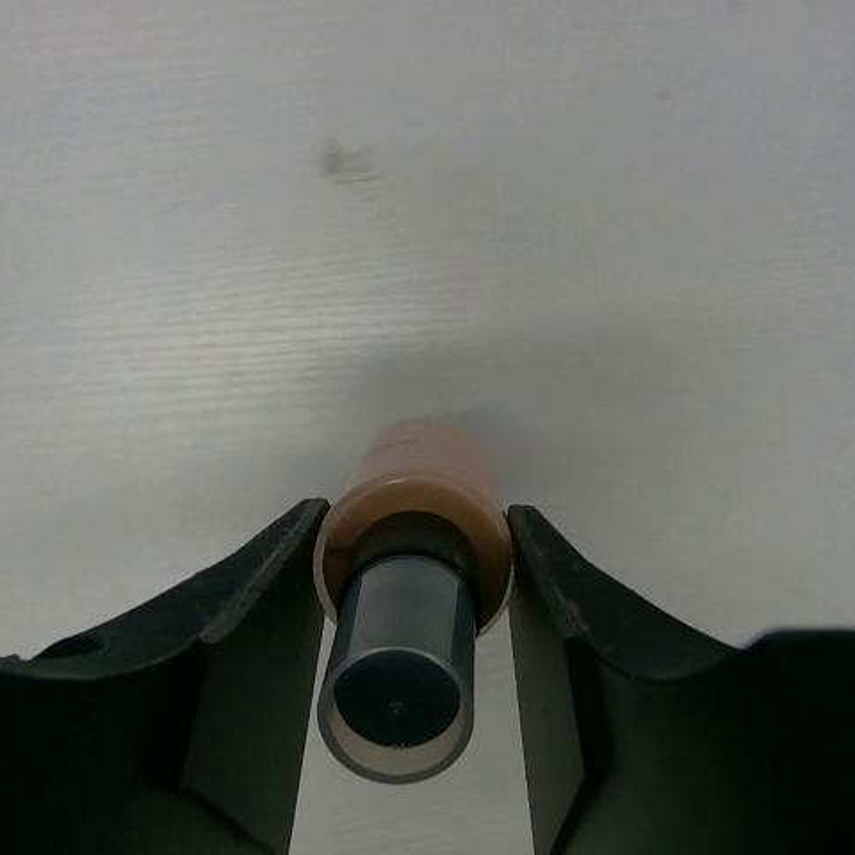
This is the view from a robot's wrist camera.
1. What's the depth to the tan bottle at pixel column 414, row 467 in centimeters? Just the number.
12.3
